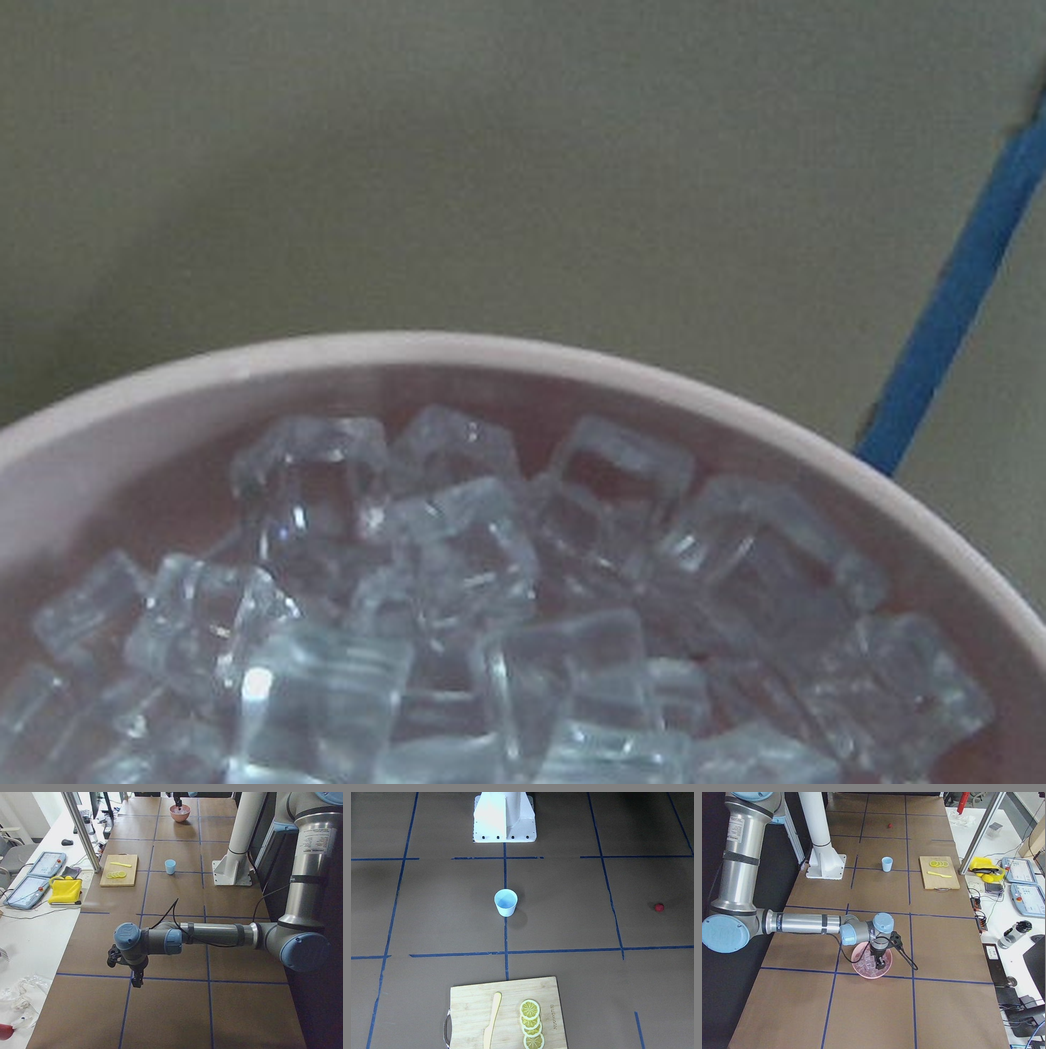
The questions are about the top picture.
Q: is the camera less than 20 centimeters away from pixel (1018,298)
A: no
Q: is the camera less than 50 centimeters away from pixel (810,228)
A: yes
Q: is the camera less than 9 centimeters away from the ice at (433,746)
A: no
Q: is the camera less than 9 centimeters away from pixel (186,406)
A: no
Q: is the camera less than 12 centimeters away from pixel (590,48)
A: no
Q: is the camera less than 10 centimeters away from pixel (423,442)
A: no
